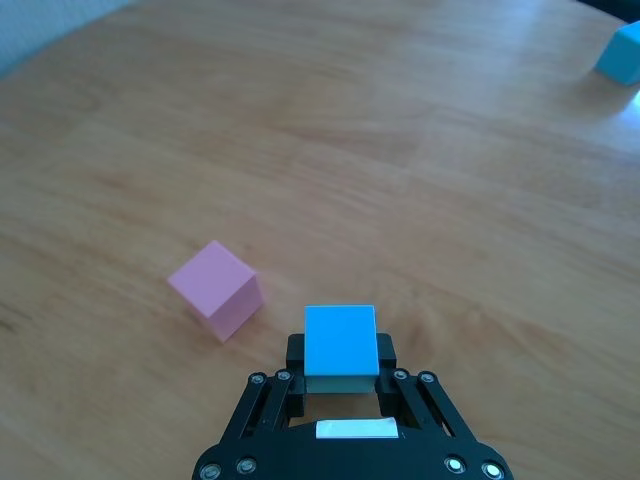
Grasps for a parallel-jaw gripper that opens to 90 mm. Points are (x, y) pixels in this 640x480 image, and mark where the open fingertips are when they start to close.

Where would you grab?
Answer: [[161, 278], [287, 327]]

